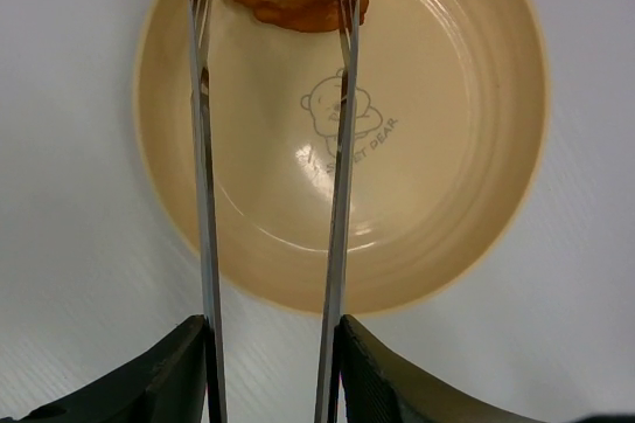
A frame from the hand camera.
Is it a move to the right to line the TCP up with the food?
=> Yes
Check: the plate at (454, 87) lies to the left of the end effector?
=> No
